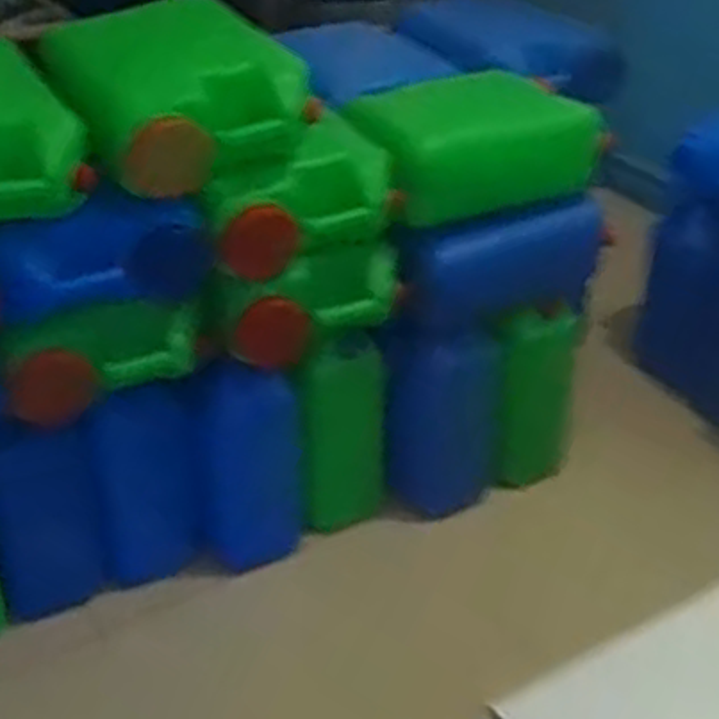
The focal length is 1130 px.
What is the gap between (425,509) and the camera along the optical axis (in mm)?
2130

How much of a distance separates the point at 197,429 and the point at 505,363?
59.1 cm

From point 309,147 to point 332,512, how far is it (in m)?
0.69

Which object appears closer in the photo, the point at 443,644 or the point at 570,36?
the point at 443,644

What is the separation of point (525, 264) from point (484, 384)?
0.24 metres

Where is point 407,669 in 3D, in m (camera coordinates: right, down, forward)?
(0.063, 0.408, 1.522)

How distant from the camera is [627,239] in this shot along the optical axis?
9.099 ft

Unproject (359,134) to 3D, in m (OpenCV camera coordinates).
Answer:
(0.000, -0.352, 1.745)

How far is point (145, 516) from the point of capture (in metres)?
1.98

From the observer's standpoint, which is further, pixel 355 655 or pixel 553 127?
pixel 553 127

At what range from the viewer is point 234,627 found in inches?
67.80

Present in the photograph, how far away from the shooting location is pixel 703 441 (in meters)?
2.43

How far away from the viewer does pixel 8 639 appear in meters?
1.91

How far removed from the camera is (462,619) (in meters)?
1.61

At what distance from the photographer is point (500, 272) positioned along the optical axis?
201.5cm

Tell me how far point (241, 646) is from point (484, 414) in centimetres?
68.5

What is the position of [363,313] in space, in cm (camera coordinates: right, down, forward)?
(0.6, -8.0, 193.2)

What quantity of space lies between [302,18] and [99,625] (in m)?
1.36

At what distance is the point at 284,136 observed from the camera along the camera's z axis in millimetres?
1674

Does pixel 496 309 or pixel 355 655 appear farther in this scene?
pixel 496 309

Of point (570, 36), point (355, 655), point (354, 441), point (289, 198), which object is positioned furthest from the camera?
point (570, 36)

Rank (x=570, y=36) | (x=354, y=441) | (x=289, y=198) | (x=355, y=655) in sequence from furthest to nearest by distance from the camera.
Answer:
1. (x=570, y=36)
2. (x=354, y=441)
3. (x=289, y=198)
4. (x=355, y=655)

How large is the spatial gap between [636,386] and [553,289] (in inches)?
23.78
